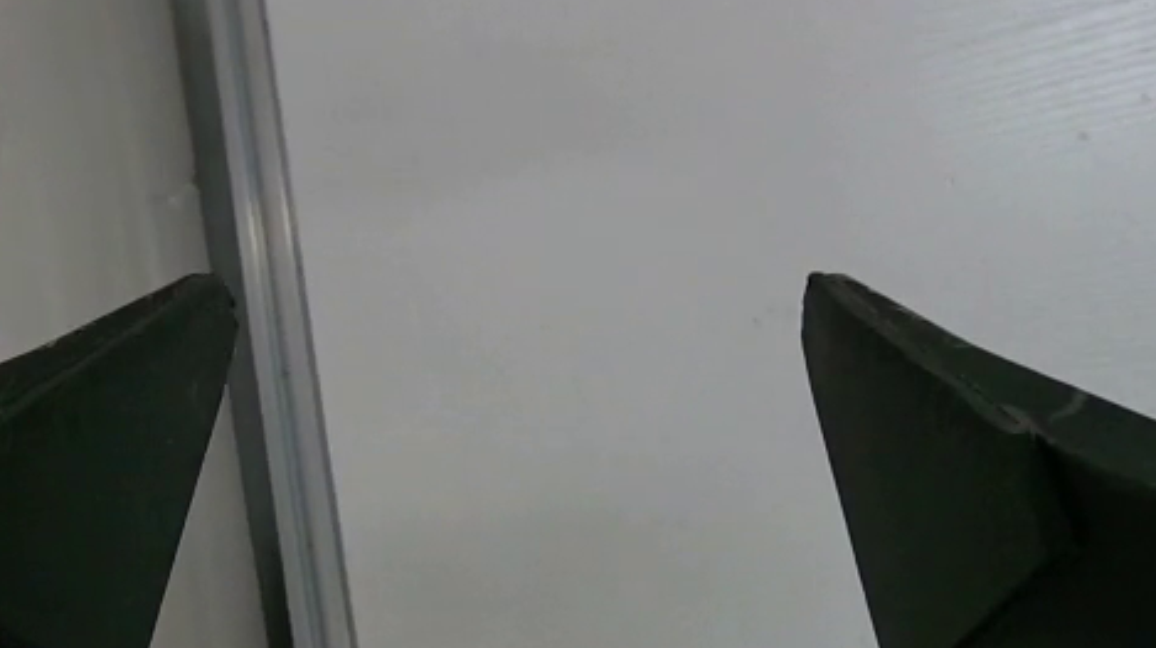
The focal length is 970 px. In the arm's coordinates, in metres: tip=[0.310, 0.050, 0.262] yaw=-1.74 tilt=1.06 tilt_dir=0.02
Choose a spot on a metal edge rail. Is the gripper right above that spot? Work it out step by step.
Metal edge rail: at (257, 324)
Going straight down, the gripper lands at: (735, 314)
Error right in the image ≈ -0.244 m
Error up in the image ≈ -0.002 m
Image right, in the arm's axes = (cos(yaw), sin(yaw)) = (cos(-1.74), sin(-1.74)) = (-0.168, -0.986)
Image up, in the arm's axes = (-sin(yaw), cos(yaw)) = (0.986, -0.168)
Move = error right × image right + error up × image up = -0.244 × (-0.168, -0.986) + (-0.002) × (0.986, -0.168) = (0.039, 0.241) m
Target = tip + move = (0.310, 0.050) + (0.039, 0.241) = (0.349, 0.291) m
Length of the move = √(0.039² + 0.241²) = 0.244 m
Lined up (within 0.02 m)? 0.244 ≥ 0.02, so no
